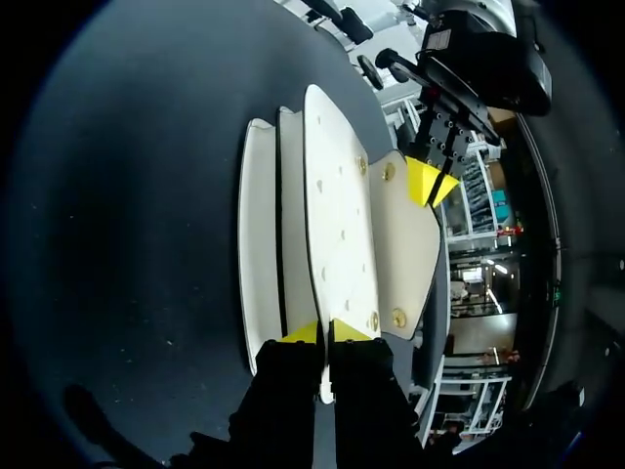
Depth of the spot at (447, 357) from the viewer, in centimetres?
214.0 cm

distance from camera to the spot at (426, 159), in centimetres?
13.1 cm

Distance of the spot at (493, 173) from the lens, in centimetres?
212.8 cm

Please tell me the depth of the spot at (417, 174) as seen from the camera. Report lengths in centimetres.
14.3 cm

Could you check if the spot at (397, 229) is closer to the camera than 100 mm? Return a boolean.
false

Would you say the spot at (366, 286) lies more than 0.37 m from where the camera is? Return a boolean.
false

